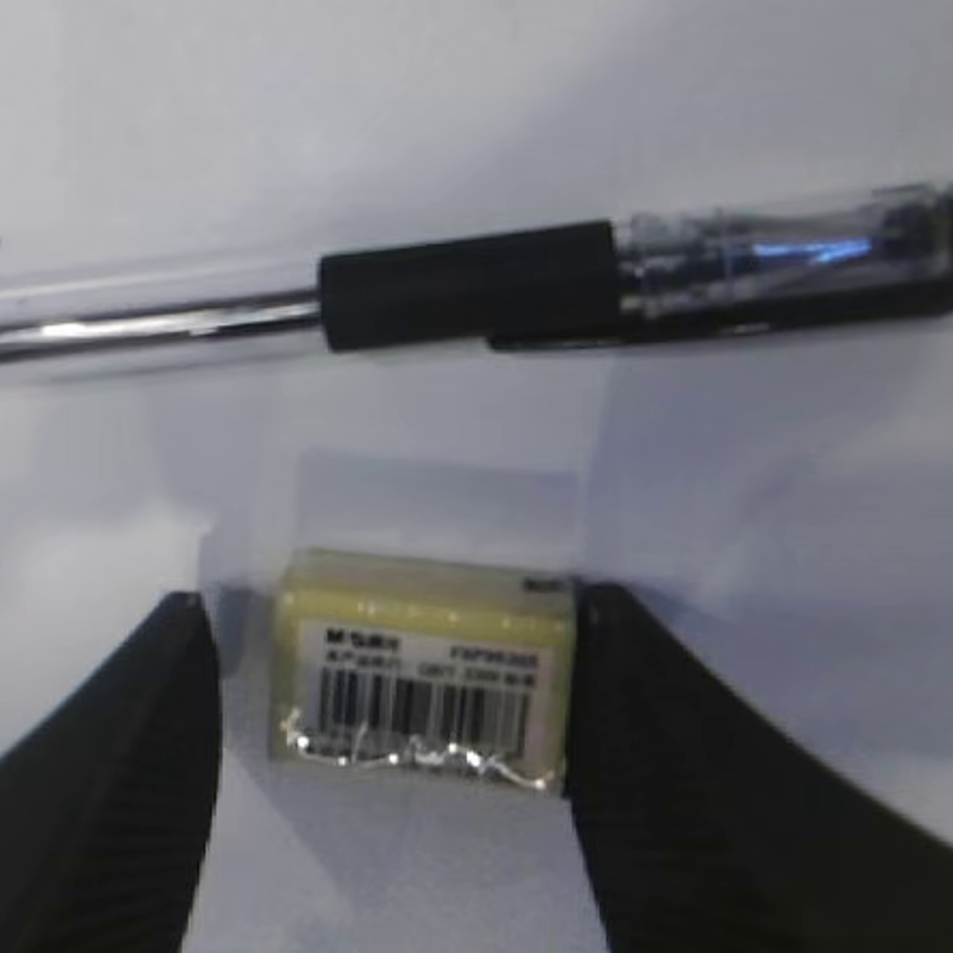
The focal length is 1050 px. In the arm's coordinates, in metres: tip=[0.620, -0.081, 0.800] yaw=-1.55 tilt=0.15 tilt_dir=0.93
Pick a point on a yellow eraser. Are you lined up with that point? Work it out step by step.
Yellow eraser: pixel (425, 673)
Going straight down, the gripper lands at: (385, 619)
Offset right in the image ≈ 0.006 m
Offset up in the image ≈ 0.003 m
Image right, in the arm's axes = (cos(yaw), sin(yaw)) = (cos(-1.55), sin(-1.55)) = (0.021, -1.000)
Image up, in the arm's axes = (-sin(yaw), cos(yaw)) = (1.000, 0.021)
Move = offset right × image right + offset up × image up = 0.006 × (0.021, -1.000) + 0.003 × (1.000, 0.021) = (0.003, -0.006) m
Goal = tip + move = (0.620, -0.081) + (0.003, -0.006) = (0.623, -0.087) m
Distance to move = √(0.003² + (-0.006)²) = 0.007 m
Lined up (within 0.02 m)? 0.007 < 0.02, so yes
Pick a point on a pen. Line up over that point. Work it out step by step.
Pen: pixel (457, 294)
Going straight down, the gripper lands at: (385, 619)
Offset right in the image ≈ 0.008 m
Offset up in the image ≈ 0.040 m
Image right, in the arm's axes = (cos(yaw), sin(yaw)) = (cos(-1.55), sin(-1.55)) = (0.021, -1.000)
Image up, in the arm's axes = (-sin(yaw), cos(yaw)) = (1.000, 0.021)
Move = offset right × image right + offset up × image up = 0.008 × (0.021, -1.000) + 0.040 × (1.000, 0.021) = (0.040, -0.007) m
Goal = tip + move = (0.620, -0.081) + (0.040, -0.007) = (0.660, -0.088) m
Distance to move = √(0.040² + (-0.007)²) = 0.041 m
Lined up before moving (within 0.02 m)? 0.041 ≥ 0.02, so no
